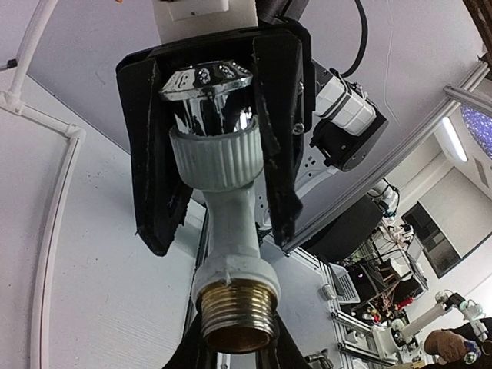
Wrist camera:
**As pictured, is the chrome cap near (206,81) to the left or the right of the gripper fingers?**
left

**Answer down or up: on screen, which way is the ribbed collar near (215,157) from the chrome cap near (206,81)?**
down

